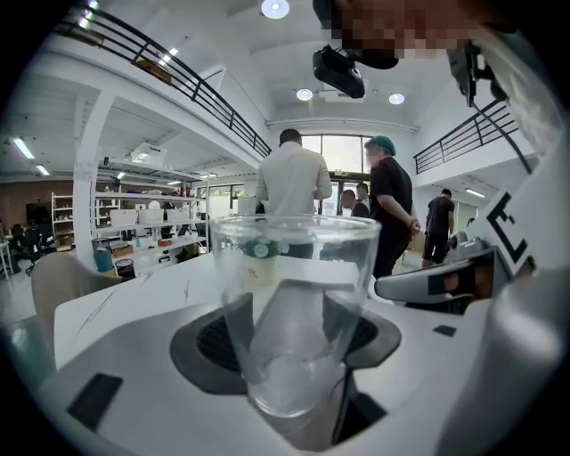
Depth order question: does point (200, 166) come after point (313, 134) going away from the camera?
no

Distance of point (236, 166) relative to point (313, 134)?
about 3.46 m

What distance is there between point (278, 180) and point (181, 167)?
about 5.55 m

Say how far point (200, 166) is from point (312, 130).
about 4.60 m

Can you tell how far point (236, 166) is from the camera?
about 4.40 m

